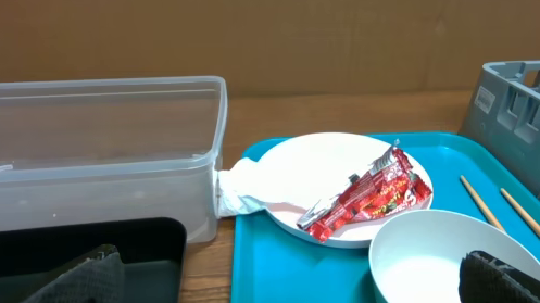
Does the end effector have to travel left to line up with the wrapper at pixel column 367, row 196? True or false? false
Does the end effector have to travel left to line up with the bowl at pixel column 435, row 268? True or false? false
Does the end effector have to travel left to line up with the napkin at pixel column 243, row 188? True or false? true
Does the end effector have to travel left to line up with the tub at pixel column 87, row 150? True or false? true
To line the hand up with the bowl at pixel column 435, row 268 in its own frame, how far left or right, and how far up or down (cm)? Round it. The alignment correction needed for the bowl at pixel column 435, row 268 in the gripper's frame is 11 centimeters to the right and 15 centimeters down.
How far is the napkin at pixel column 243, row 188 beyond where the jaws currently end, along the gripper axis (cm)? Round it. Measured along the approach axis, the fingertips are short of the napkin at pixel column 243, row 188 by 20 centimeters.
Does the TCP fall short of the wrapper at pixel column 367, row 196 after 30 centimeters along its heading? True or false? false
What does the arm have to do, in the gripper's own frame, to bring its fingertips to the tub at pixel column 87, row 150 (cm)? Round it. The fingertips will meet the tub at pixel column 87, row 150 after a gripper-frame move of 26 centimeters to the left, 13 centimeters down and 31 centimeters forward.
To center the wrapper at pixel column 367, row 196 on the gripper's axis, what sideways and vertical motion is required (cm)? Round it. To center the wrapper at pixel column 367, row 196 on the tool axis, the gripper moves 7 centimeters to the right and 12 centimeters down.
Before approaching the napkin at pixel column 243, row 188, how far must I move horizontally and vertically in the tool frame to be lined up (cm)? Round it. In the end effector's frame, pointing the fingers straight at the napkin at pixel column 243, row 188 calls for a shift of 5 centimeters to the left and 11 centimeters down.
